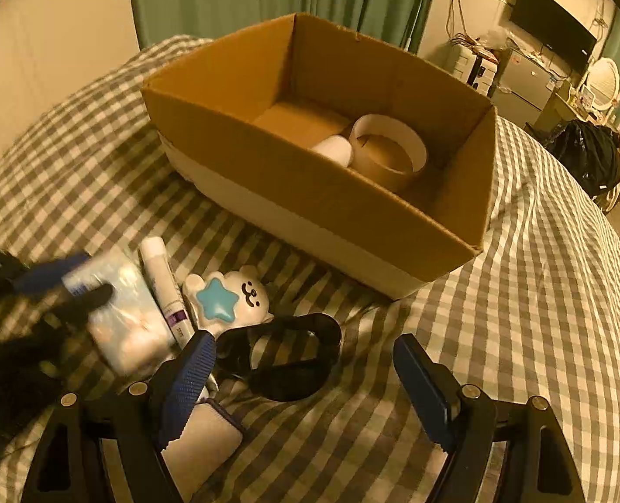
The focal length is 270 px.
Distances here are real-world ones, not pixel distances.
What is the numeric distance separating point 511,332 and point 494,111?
17.9 centimetres

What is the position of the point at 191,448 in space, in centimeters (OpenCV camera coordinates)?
(-6.3, 10.4, 10.4)

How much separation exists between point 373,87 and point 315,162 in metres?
0.188

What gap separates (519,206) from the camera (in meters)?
0.243

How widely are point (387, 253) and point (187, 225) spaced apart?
0.158m

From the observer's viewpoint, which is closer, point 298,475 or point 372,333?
point 298,475

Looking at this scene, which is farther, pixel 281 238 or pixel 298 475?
pixel 281 238

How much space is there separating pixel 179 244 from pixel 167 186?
61 mm

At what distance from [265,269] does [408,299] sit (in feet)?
0.358

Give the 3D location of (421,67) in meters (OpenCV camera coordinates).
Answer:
(0.102, -0.170, 0.190)

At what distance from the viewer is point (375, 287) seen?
0.592ft

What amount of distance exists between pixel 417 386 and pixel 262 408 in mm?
100

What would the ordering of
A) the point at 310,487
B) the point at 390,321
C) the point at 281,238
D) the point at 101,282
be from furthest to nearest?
1. the point at 281,238
2. the point at 390,321
3. the point at 101,282
4. the point at 310,487

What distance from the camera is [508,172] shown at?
284 mm

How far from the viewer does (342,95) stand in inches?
10.21

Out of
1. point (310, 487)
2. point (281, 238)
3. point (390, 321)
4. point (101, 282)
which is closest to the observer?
point (310, 487)

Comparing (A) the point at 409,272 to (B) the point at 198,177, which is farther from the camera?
(B) the point at 198,177

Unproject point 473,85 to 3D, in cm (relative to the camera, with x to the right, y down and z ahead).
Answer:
(102.5, -104.9, 121.6)

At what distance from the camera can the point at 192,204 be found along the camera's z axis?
0.215 m

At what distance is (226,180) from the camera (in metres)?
0.158

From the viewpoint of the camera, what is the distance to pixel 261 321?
0.593ft

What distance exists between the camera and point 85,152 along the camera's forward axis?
179 mm

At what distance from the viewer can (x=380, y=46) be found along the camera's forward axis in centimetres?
19.2
